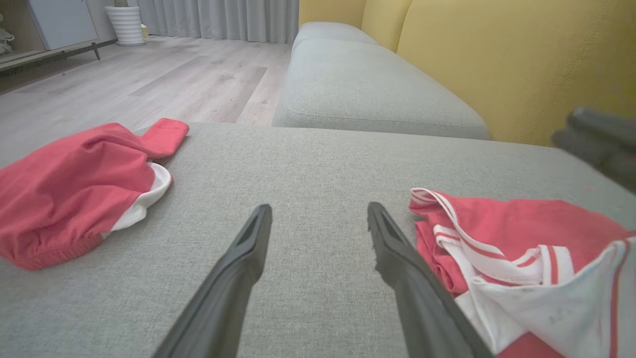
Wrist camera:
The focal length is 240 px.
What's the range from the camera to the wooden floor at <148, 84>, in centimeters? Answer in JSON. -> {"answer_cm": 161.0}
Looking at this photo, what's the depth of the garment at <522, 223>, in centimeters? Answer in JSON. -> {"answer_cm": 19.7}
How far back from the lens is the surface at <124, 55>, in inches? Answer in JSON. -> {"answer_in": 87.0}
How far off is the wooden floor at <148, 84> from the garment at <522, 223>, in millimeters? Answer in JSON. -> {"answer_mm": 2073}
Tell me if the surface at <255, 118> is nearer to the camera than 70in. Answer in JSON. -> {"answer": true}
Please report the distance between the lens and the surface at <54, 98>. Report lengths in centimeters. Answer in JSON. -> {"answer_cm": 133.5}
